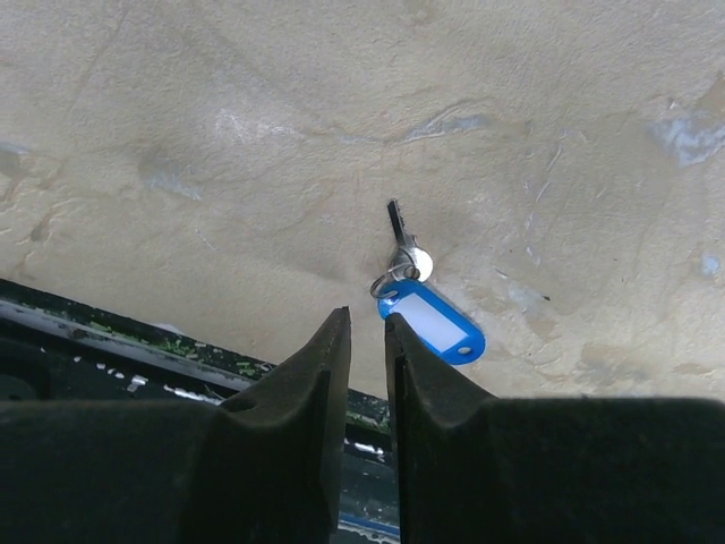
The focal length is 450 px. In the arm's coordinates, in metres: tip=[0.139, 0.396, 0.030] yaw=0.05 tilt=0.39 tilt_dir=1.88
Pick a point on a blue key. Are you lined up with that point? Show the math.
Blue key: pixel (438, 323)
Going straight down, the gripper lands at: (372, 294)
Offset right in the image ≈ 0.025 m
Offset up in the image ≈ -0.011 m
Image right, in the arm's axes = (cos(yaw), sin(yaw)) = (cos(0.05), sin(0.05)) = (0.999, 0.050)
Image up, in the arm's axes = (-sin(yaw), cos(yaw)) = (-0.050, 0.999)
Move = offset right × image right + offset up × image up = 0.025 × (0.999, 0.050) + (-0.011) × (-0.050, 0.999) = (0.026, -0.010) m
New position = tip + move = (0.139, 0.396) + (0.026, -0.010) = (0.165, 0.386) m
Distance to move = √(0.026² + (-0.010)²) = 0.028 m
Lined up (within 0.02 m)? 0.028 ≥ 0.02, so no
